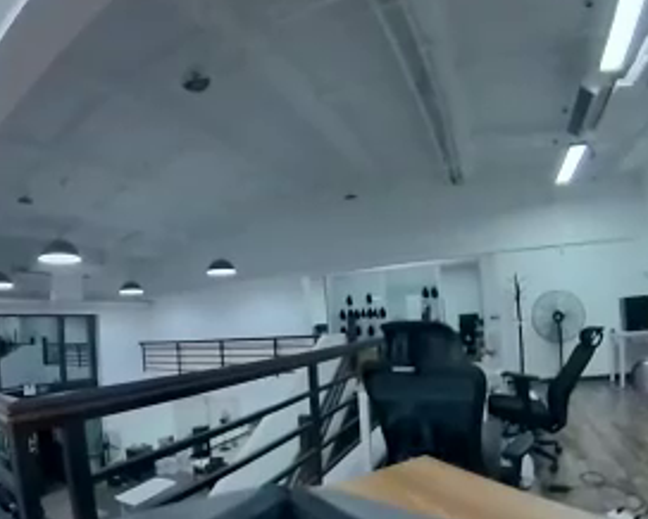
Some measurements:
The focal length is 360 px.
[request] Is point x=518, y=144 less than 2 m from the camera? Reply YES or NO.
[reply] NO.
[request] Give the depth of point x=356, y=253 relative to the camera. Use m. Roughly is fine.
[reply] 5.65 m.
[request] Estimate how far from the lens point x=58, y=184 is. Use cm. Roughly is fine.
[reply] 416 cm.
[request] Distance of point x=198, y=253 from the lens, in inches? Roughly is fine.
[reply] 239 in.
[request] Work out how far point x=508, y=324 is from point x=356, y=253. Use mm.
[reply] 2587 mm.
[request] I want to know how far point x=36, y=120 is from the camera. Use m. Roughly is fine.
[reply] 3.03 m.
